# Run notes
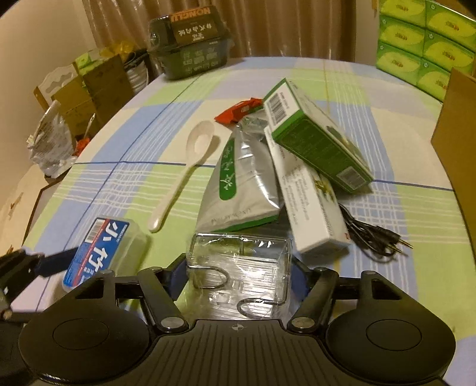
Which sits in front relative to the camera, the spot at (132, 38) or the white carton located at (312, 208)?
The white carton located at (312, 208)
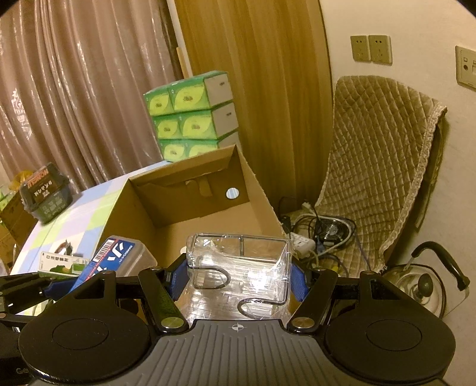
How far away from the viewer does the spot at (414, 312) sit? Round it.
2 in
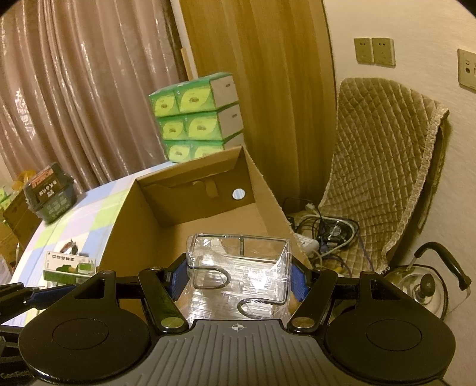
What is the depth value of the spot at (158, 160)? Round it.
62 in
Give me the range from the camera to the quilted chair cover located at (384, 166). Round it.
21 in
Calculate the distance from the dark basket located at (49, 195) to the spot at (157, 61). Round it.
43 in
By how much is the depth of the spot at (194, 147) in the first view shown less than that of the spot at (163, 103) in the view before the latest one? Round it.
11 in
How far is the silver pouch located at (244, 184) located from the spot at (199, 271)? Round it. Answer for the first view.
3 in
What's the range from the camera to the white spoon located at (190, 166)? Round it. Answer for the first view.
10 in
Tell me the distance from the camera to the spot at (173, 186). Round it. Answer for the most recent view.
16 in
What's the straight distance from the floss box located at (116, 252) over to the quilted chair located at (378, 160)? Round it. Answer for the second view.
25 in
